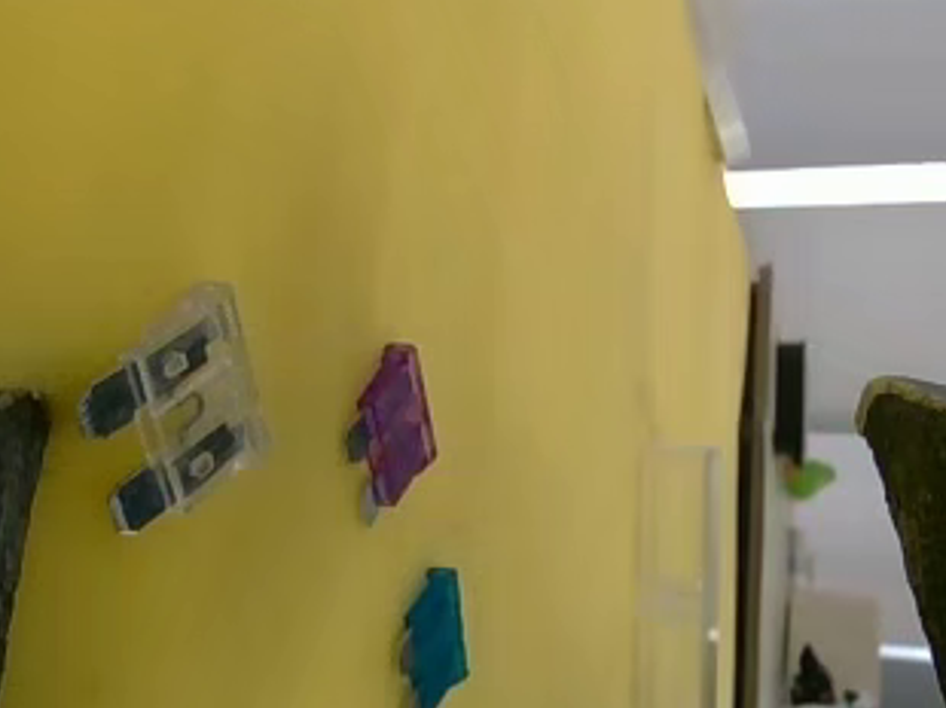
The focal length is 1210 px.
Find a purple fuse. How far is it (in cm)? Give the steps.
Location: (392, 437)
Opposite edges: (376, 370), (401, 498)
Size in the image = sqrt((401 - 376)**2 + (498 - 370)**2) = 130 px
Actual size ~ 1.9 cm
Distance = focal length * actual size / size in the image = 1210 * 1.9 / 130 = 17.7 cm
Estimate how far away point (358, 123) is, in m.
0.161
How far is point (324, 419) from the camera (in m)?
0.149
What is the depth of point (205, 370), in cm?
11.2
